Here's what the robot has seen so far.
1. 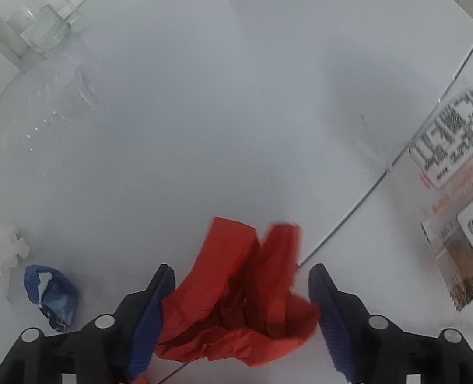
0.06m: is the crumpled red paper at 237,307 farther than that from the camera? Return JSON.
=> {"value": true}
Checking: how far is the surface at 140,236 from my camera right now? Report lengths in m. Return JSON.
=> {"value_m": 0.17}
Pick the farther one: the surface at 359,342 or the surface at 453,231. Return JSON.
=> {"value": "surface at 453,231"}
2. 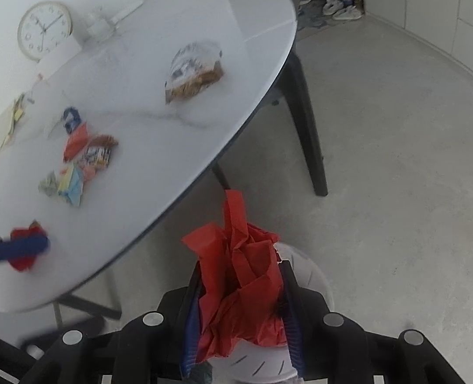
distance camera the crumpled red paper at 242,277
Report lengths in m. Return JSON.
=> {"value_m": 0.10}
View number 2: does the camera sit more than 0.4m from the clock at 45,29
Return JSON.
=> {"value": true}
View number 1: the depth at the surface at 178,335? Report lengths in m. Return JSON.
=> {"value_m": 0.09}
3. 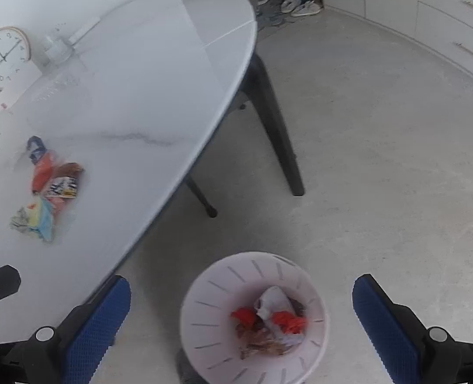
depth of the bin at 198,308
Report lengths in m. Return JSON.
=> {"value_m": 0.47}
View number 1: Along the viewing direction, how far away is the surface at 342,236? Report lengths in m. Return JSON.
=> {"value_m": 0.14}
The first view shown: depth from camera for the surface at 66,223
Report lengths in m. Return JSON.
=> {"value_m": 0.20}
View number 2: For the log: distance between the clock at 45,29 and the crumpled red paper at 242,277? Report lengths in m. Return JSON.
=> {"value_m": 1.19}
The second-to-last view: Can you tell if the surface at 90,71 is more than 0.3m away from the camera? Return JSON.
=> {"value": true}
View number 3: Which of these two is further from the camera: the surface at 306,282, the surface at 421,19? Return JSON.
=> {"value": "surface at 421,19"}
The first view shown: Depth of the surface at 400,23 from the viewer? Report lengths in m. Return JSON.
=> {"value_m": 0.18}
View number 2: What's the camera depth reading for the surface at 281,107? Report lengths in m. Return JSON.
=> {"value_m": 1.36}
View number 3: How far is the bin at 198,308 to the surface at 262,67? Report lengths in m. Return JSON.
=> {"value_m": 0.52}
